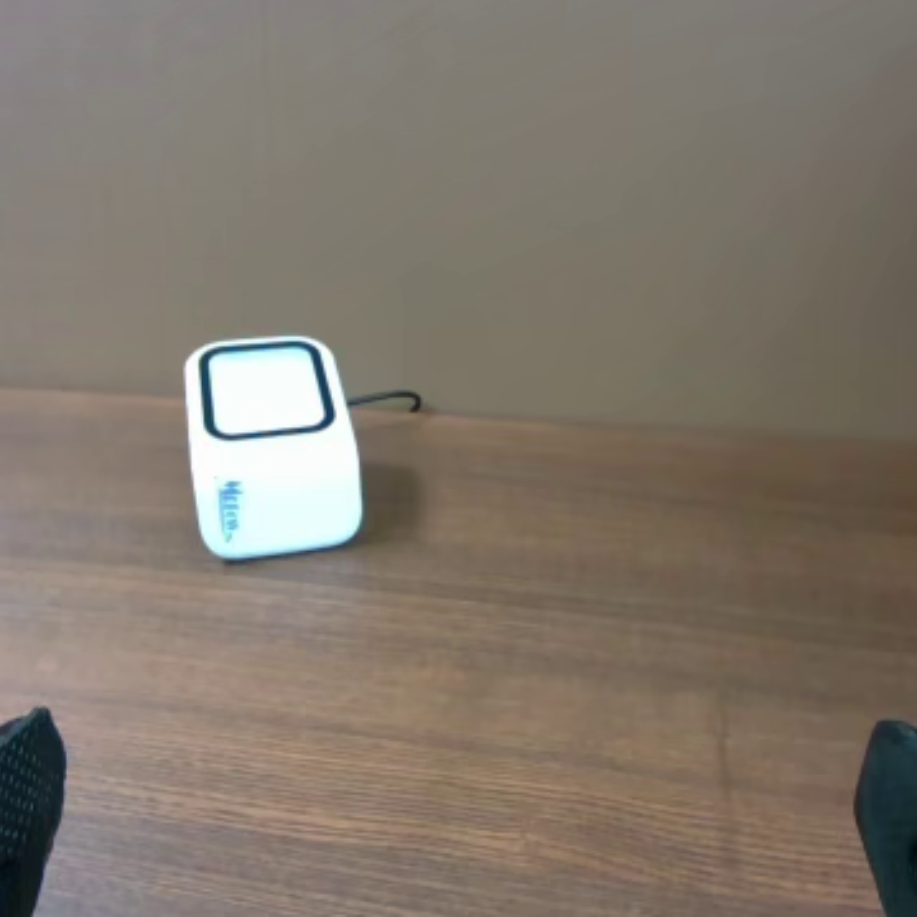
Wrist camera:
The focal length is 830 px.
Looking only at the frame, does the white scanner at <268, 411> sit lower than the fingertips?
No.
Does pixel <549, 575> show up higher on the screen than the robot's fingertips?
Yes.
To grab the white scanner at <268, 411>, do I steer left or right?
Left.
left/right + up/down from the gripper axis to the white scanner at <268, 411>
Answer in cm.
11.1cm left and 10.0cm down.
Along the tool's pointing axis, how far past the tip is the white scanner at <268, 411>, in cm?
36.5cm.
